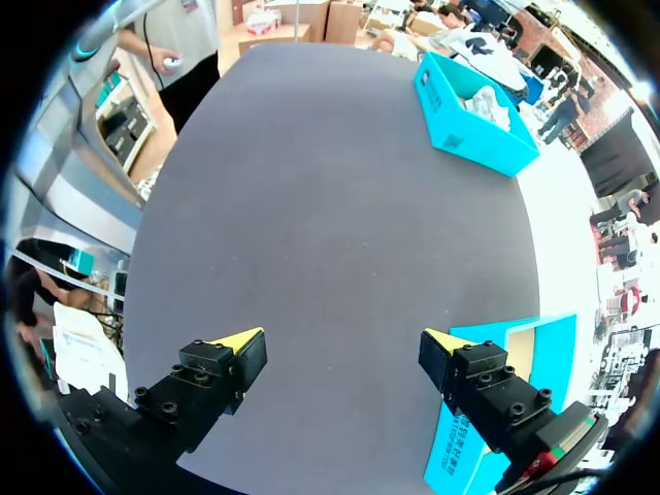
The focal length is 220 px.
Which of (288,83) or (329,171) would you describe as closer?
(329,171)

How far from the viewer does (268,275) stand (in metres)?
0.327

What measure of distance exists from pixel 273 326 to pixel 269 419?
0.166m

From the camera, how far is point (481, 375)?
0.055m

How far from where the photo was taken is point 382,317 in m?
0.335

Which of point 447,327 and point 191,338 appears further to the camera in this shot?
point 447,327

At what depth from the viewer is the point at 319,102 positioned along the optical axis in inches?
17.51

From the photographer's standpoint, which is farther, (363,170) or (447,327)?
(363,170)

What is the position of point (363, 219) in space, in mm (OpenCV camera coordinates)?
(33, -60, 374)

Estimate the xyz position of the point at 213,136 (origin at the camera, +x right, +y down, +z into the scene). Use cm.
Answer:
(-30.2, -27.1, 38.3)

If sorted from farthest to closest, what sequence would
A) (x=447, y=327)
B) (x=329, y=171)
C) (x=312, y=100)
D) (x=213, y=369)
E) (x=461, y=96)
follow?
(x=461, y=96), (x=312, y=100), (x=329, y=171), (x=447, y=327), (x=213, y=369)

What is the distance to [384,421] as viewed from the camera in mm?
286

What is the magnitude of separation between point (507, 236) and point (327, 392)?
20.32 inches

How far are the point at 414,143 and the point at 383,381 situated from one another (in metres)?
0.495

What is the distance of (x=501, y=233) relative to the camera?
0.419 metres

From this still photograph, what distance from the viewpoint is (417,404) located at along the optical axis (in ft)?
0.985

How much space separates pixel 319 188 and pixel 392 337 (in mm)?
287

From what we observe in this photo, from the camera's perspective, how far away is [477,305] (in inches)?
14.30

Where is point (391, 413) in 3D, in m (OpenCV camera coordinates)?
(0.080, 0.272, 0.292)

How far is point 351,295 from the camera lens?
338 mm

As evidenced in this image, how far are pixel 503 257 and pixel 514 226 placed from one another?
112mm

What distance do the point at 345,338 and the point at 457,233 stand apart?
0.295 meters

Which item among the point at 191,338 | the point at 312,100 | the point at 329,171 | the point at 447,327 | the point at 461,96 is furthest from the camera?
the point at 461,96
